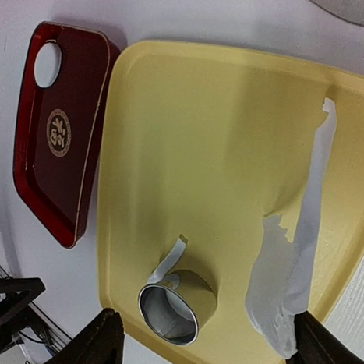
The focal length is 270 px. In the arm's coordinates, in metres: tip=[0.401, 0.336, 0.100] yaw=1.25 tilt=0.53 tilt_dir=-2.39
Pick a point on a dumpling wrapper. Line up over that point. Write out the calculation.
Dumpling wrapper: pixel (48, 64)
Spot straight below the gripper: (273, 234)
Error right in the picture ≈ -0.251 m
Error up in the picture ≈ 0.153 m
Picture right, in the arm's axes = (cos(yaw), sin(yaw)) = (cos(1.25), sin(1.25)) = (0.315, 0.949)
Picture up, in the arm's axes = (-sin(yaw), cos(yaw)) = (-0.949, 0.315)
Move = error right · picture right + error up · picture up = -0.251 · (0.315, 0.949) + 0.153 · (-0.949, 0.315) = (-0.224, -0.190) m
New position = tip + move = (0.401, 0.336) + (-0.224, -0.190) = (0.177, 0.146) m
Length of the move = √((-0.224)² + (-0.190)²) = 0.294 m
Lined up to begin with (within 0.02 m)? 0.294 ≥ 0.02, so no
